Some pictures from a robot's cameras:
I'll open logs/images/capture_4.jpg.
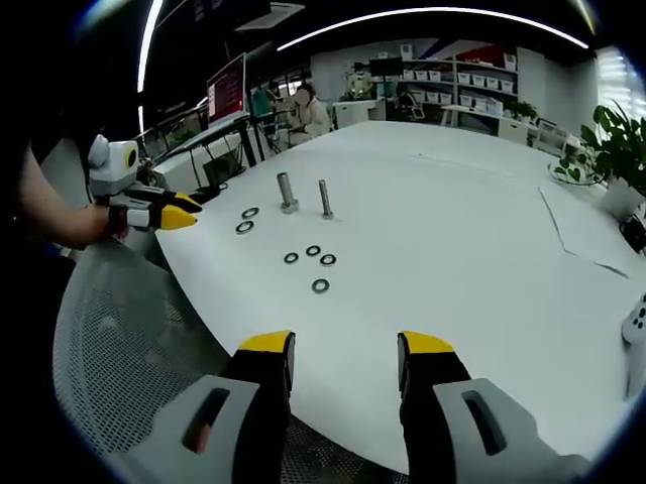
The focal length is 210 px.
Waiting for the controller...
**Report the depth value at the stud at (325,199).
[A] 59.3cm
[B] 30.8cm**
B

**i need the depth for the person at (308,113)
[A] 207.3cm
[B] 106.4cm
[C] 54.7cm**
A

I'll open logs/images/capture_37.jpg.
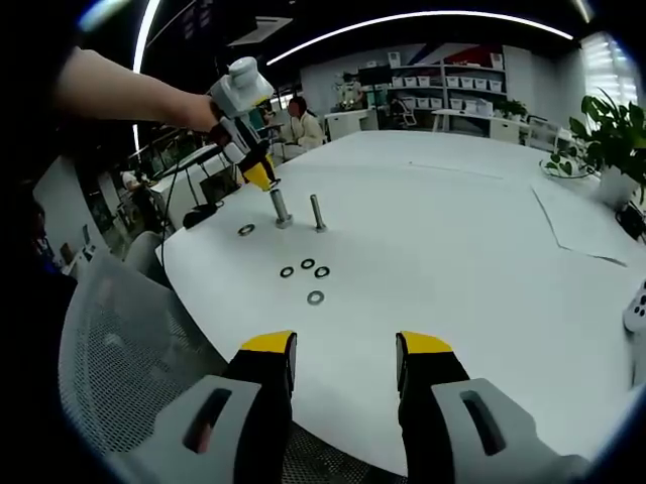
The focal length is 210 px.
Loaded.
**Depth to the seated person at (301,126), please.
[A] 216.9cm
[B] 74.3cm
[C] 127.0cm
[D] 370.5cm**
A

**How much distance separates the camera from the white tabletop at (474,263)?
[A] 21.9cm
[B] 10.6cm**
A

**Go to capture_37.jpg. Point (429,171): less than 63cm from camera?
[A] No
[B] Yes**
B

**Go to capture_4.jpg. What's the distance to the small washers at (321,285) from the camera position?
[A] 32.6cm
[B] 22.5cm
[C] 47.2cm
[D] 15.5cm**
B

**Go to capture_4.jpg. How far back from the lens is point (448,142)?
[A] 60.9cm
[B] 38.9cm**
A

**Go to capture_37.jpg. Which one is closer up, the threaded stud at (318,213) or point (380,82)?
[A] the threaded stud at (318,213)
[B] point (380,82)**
A

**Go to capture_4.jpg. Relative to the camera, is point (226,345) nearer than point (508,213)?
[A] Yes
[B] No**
A

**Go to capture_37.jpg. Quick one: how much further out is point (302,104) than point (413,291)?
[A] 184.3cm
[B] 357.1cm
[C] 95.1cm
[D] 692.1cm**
A

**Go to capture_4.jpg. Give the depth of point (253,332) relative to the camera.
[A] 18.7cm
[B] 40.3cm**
A

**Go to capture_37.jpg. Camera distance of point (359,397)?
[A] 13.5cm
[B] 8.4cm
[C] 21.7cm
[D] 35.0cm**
A

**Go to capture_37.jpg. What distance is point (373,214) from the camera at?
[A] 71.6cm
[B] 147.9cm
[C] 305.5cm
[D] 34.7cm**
D

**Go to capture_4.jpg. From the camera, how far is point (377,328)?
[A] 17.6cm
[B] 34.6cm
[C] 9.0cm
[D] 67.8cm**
A

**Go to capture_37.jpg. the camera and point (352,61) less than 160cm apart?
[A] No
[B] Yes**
A

